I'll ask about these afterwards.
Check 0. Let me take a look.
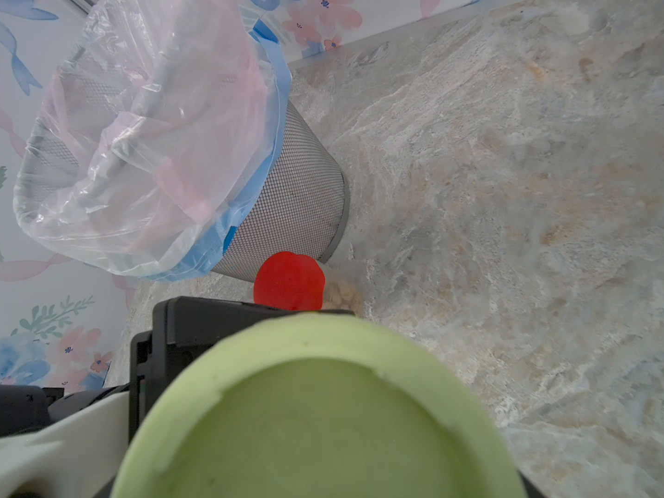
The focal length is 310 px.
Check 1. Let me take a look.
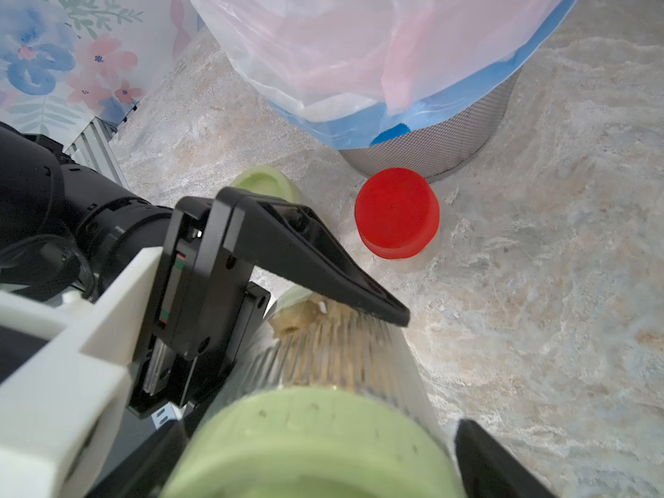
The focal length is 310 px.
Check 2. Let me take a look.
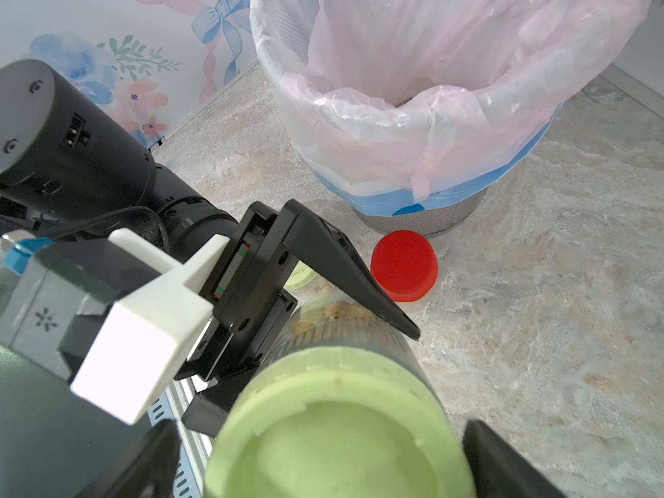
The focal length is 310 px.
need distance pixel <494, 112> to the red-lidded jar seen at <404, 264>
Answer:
167 mm
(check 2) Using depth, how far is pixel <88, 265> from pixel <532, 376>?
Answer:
451 mm
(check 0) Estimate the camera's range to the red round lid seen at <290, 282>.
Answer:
290 mm
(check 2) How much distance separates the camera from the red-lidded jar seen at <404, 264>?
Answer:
327 mm
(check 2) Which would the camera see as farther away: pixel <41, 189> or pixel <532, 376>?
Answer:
Pixel <532, 376>
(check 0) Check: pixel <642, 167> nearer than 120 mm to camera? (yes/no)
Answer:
No
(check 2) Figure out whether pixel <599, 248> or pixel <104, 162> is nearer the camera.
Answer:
Pixel <104, 162>
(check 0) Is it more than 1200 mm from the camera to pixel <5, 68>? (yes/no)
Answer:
No
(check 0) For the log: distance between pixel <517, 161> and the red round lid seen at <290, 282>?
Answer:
273 mm
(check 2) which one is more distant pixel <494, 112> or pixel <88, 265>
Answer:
Pixel <494, 112>
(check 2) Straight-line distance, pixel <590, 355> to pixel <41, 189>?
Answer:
519 mm
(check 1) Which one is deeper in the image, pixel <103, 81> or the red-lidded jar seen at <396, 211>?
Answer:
Pixel <103, 81>
